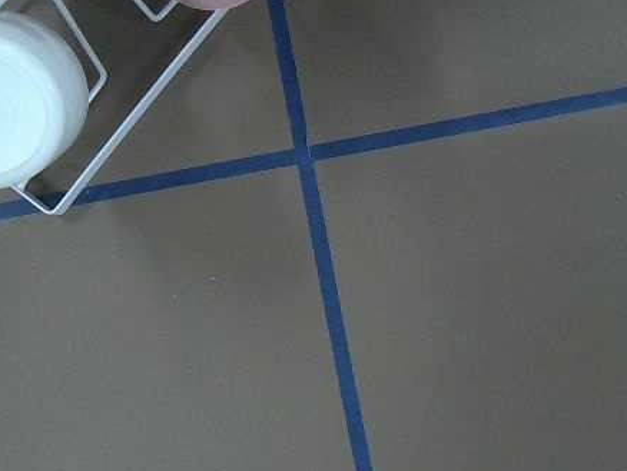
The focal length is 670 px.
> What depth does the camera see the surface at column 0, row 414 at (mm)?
~394mm
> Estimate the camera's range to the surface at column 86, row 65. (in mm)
~401mm
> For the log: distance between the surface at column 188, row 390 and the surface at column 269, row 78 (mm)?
~196mm
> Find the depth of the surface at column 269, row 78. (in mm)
~408mm
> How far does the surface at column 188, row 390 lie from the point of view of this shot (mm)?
~400mm
